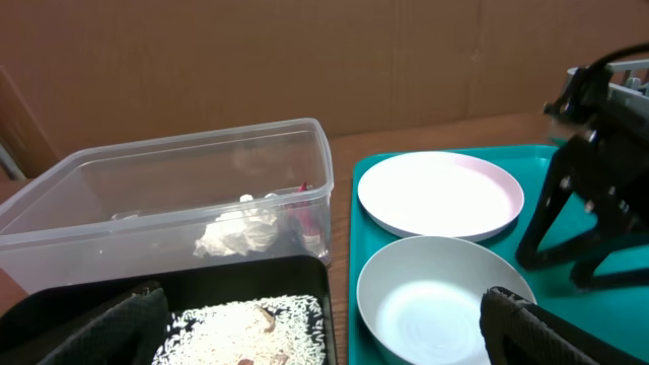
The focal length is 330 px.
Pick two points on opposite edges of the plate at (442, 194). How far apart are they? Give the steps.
Physical span ≈ 18.4 cm
Opposite edges: (358, 190), (524, 200)
Span in the image = sqrt((524 - 358)^2 + (200 - 190)^2) = 166 px
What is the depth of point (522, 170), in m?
0.440
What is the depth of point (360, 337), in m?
0.259
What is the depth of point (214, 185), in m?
0.449
